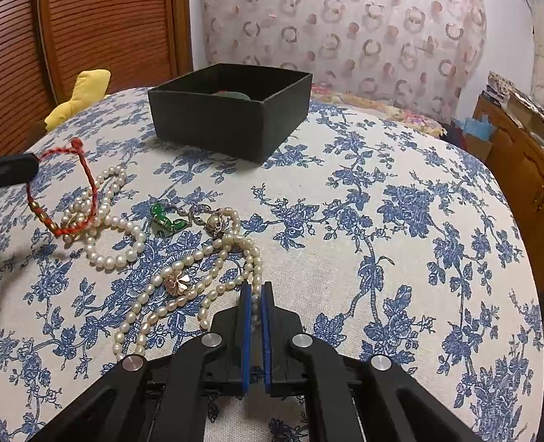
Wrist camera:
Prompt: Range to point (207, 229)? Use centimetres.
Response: 16.1 centimetres

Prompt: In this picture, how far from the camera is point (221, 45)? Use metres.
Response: 1.811 metres

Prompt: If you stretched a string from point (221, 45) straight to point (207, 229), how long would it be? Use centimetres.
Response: 230.4 centimetres

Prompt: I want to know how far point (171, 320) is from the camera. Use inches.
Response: 4.6 inches

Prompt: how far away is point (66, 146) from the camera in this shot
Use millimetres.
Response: 250 millimetres

